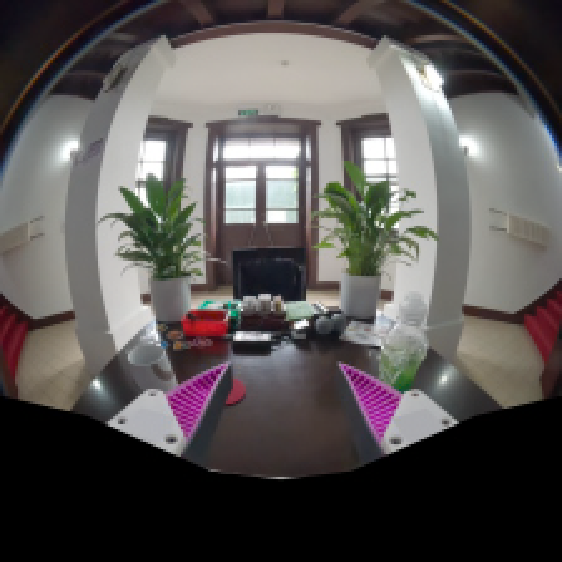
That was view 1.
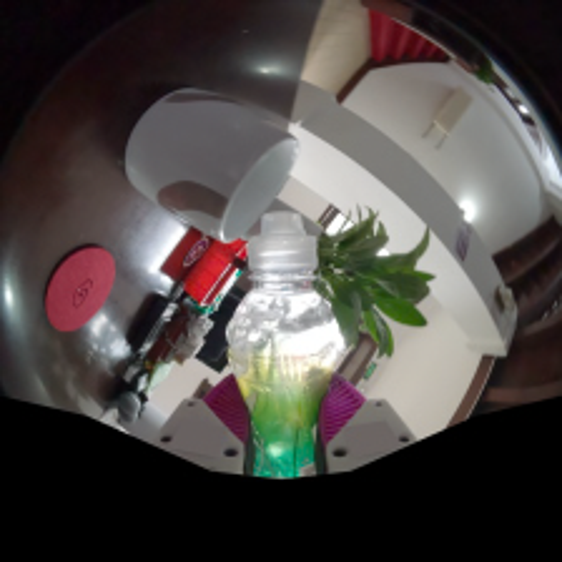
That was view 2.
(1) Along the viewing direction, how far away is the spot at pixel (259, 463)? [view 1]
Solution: Around 22.9cm
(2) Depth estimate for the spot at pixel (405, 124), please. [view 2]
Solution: Around 178.7cm
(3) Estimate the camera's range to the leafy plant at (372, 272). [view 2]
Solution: Around 47.1cm
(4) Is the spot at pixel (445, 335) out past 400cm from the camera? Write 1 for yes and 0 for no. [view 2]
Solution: 0
